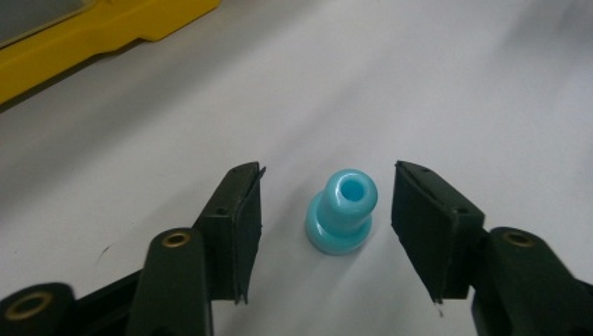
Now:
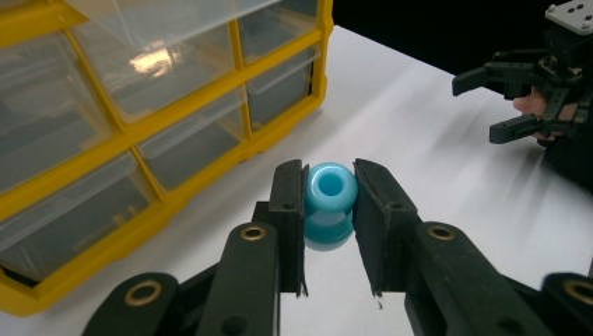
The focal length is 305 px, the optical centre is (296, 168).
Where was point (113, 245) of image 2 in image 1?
out of view
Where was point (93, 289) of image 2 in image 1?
out of view
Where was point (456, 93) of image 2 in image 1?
out of view
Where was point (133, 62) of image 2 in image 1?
out of view
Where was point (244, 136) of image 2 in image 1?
out of view
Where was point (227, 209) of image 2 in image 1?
[46, 159]
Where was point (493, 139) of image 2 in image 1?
out of view
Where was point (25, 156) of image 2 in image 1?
out of view
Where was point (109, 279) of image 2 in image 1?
out of view
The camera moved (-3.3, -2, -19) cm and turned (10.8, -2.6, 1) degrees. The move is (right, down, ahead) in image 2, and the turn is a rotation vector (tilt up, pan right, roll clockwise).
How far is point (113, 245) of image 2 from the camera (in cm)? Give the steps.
In image 1: out of view, so can't triangulate
Depth by eye ≈ 27.6 cm
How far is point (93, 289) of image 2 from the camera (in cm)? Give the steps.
In image 1: out of view, so can't triangulate
Depth by eye ≈ 27.4 cm
